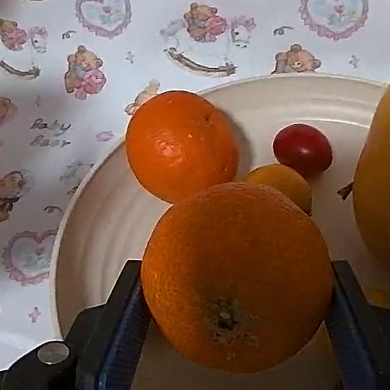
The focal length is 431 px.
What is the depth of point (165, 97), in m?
0.179
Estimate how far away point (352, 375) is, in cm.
7.8
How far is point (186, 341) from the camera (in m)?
0.093
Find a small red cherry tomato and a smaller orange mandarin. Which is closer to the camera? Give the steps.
Small red cherry tomato: pixel (302, 148), depth ≈ 19.1 cm
Smaller orange mandarin: pixel (182, 145), depth ≈ 16.7 cm
Compare the depths: 16.7 < 19.1
Closer to the camera: smaller orange mandarin
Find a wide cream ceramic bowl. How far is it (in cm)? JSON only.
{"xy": [97, 219], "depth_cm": 17.1}
